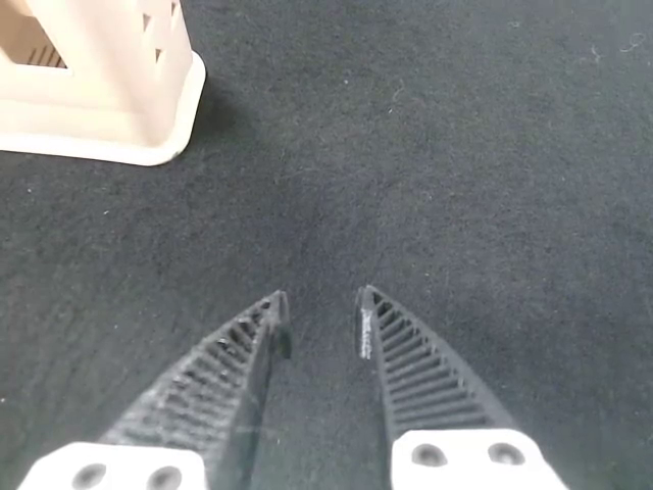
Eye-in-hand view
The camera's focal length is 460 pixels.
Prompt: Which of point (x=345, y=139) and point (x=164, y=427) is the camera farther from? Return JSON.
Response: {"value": "point (x=345, y=139)"}

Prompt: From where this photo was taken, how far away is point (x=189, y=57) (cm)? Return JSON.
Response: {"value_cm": 21.9}

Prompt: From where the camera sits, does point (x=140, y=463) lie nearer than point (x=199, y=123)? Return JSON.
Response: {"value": true}

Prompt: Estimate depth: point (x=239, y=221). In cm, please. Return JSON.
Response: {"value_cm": 20.4}

